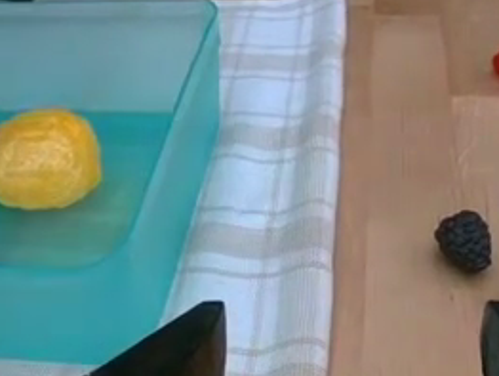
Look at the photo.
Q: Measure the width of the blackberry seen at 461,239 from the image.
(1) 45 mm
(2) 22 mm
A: (2)
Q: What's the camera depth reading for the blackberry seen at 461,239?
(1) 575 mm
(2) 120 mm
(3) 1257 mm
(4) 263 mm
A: (4)
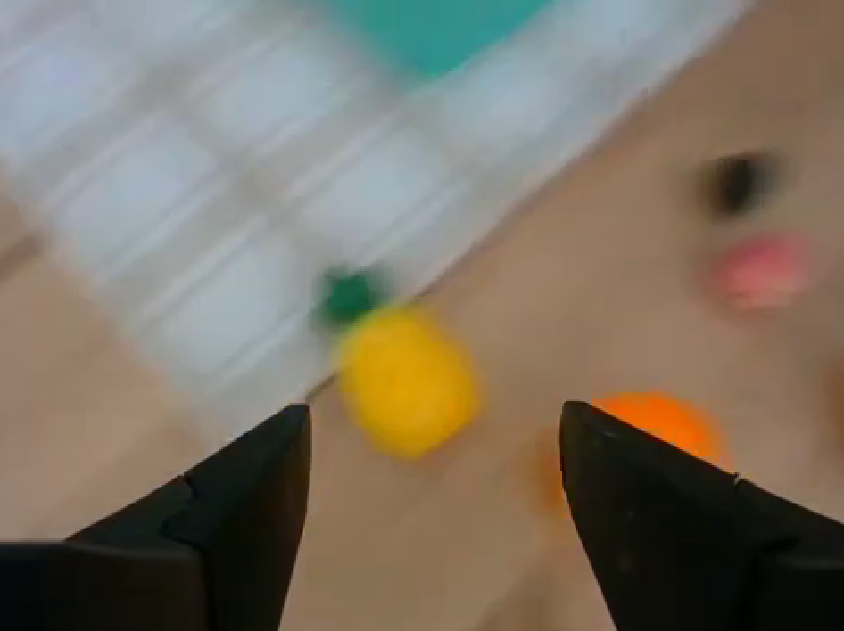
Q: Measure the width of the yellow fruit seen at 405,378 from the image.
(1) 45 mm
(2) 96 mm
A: (1)
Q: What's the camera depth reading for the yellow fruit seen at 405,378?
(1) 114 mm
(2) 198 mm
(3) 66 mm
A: (2)
